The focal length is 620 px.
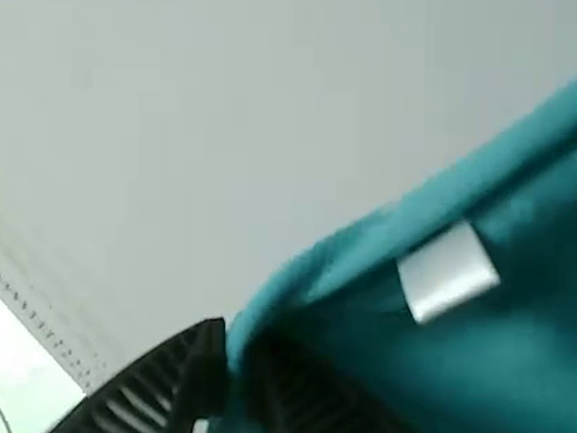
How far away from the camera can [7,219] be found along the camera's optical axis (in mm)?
706

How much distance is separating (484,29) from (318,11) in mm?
146

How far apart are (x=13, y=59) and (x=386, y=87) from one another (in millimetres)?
413

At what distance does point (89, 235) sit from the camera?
2.202ft

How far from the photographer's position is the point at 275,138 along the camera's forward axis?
0.591m

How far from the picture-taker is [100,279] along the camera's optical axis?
673mm

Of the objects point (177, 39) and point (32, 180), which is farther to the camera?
point (32, 180)

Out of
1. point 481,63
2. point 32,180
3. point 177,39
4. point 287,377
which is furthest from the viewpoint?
point 32,180

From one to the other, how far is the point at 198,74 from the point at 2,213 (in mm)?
294

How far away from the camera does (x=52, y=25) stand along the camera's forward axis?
0.657 m

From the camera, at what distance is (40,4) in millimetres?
658

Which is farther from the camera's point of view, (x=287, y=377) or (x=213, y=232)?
(x=213, y=232)

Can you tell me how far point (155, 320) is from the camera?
2.154 ft

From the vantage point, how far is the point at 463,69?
0.535m

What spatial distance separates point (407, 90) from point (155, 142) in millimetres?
256

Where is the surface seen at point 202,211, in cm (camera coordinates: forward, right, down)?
(62.3, -8.7, -0.6)

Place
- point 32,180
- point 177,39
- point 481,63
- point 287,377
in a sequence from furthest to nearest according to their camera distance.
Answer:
point 32,180, point 177,39, point 481,63, point 287,377

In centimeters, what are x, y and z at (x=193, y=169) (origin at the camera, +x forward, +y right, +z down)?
(62.2, -9.6, -4.7)

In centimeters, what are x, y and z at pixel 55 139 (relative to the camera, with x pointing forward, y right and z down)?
(67.1, -25.4, -8.4)

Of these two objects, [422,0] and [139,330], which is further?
[139,330]

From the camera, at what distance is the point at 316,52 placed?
0.572 metres

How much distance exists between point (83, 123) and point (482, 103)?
1.325 feet

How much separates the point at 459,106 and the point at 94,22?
1.239 ft
